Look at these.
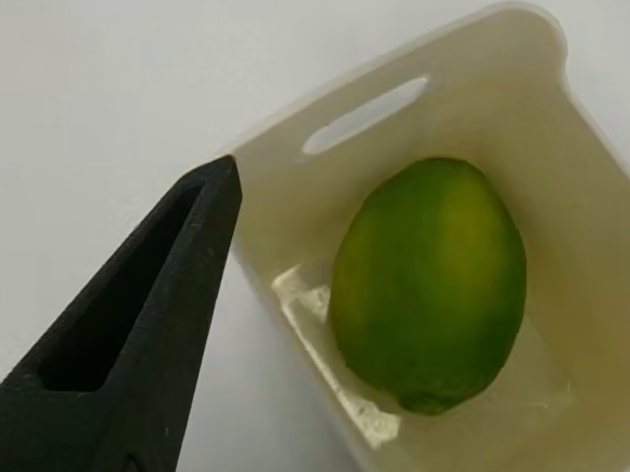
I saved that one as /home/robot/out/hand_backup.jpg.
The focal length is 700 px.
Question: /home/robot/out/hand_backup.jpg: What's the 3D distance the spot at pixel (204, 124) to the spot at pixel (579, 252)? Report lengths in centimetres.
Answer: About 16.9 cm.

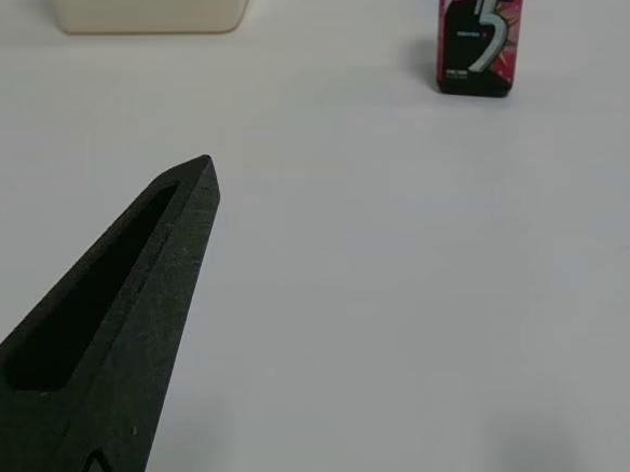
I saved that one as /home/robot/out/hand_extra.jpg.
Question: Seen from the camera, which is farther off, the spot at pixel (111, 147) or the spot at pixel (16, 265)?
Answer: The spot at pixel (111, 147).

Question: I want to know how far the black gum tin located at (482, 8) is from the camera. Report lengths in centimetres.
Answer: About 33.4 cm.

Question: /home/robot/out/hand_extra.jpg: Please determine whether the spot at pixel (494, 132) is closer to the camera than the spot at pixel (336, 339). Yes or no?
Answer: No.

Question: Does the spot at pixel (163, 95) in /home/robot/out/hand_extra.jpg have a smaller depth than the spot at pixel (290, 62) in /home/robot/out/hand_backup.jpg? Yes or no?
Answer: No.

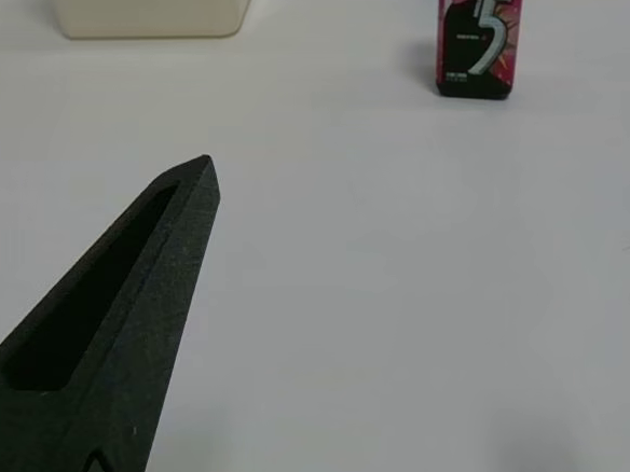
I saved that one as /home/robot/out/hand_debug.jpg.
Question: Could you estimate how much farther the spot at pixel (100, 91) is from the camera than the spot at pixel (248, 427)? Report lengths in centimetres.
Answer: About 17.1 cm.

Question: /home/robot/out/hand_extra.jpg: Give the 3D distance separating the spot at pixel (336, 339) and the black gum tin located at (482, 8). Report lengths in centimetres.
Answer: About 18.6 cm.

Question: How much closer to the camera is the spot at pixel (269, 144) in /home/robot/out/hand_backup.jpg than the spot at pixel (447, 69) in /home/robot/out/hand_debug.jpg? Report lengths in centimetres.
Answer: 5.8 cm.

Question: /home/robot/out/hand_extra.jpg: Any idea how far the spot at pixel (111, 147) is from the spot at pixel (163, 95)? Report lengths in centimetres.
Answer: About 5.1 cm.

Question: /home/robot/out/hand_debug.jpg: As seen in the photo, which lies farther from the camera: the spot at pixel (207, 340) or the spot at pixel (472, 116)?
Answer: The spot at pixel (472, 116).

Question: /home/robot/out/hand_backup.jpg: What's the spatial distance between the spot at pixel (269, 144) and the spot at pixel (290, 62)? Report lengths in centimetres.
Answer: About 4.1 cm.

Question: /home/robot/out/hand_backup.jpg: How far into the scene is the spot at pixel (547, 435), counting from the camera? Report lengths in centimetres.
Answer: About 27.8 cm.

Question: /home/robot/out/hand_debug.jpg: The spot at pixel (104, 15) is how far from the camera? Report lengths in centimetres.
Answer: About 44.1 cm.

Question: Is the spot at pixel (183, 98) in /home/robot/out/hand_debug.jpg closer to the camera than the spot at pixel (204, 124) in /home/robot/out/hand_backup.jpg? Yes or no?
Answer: No.

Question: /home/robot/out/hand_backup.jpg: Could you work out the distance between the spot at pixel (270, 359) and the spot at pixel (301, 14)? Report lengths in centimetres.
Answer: About 15.5 cm.

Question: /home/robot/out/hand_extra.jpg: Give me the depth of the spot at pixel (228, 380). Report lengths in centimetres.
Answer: About 24.3 cm.

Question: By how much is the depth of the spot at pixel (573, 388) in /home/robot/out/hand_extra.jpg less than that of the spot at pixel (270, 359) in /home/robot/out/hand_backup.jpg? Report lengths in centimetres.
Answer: 5.5 cm.

